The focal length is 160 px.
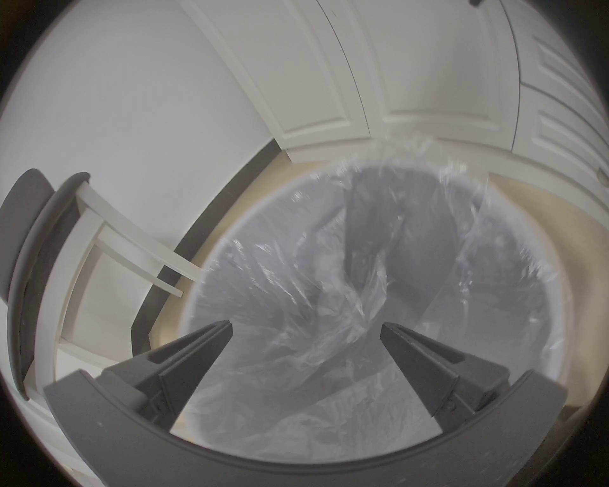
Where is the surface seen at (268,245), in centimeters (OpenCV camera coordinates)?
(-3.3, 0.2, 14.7)

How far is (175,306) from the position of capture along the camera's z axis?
1.762 ft

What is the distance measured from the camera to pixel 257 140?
30.37 inches

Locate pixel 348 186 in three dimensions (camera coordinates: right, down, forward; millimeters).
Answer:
(37, -49, 132)

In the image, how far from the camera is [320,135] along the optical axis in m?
0.51

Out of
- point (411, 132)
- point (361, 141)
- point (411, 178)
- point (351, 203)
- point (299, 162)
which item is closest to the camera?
point (411, 178)

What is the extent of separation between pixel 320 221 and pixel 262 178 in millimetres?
752

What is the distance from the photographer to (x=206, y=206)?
0.67m

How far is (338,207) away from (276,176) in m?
0.67

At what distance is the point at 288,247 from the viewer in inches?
6.07

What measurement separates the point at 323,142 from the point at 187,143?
21.86 inches

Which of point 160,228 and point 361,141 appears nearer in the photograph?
point 361,141

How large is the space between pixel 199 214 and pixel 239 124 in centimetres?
48.3

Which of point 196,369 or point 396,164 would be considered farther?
point 396,164

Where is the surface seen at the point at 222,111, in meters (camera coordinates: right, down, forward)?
(-0.380, -0.617, 0.582)

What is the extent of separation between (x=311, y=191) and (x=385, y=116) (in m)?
0.42

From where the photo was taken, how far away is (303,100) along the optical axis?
1.358ft

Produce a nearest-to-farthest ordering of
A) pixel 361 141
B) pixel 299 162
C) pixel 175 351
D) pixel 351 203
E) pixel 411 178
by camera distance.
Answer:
pixel 175 351 < pixel 411 178 < pixel 351 203 < pixel 361 141 < pixel 299 162

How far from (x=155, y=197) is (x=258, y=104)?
0.54 m

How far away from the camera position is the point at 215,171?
25.83 inches

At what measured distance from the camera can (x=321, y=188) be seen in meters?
0.14

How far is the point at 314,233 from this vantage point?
0.508 feet

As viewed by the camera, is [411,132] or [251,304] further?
[411,132]
